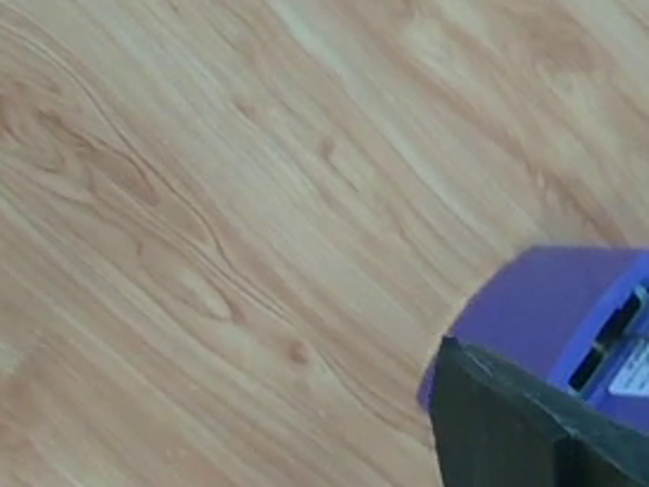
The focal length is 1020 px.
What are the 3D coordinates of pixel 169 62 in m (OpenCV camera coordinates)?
(-0.061, -0.070, 0.391)

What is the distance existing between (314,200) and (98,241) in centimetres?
9.1

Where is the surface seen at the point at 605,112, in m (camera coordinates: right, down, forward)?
(0.125, -0.060, 0.488)

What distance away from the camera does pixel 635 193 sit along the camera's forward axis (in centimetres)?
49.0

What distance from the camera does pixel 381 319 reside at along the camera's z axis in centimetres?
41.9

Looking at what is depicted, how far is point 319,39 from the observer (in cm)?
42.3

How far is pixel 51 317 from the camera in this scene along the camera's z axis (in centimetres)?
35.6

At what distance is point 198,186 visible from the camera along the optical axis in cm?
38.9

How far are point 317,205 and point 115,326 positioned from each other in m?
0.10

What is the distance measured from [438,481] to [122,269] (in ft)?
0.51

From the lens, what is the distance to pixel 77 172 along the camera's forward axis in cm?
36.7

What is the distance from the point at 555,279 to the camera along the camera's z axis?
420 mm

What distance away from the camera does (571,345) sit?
37.9cm

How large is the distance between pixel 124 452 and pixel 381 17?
0.21 metres

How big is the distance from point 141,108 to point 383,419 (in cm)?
15.5

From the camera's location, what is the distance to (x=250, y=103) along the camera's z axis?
404mm

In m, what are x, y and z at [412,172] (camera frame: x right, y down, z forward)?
(0.034, -0.030, 0.435)
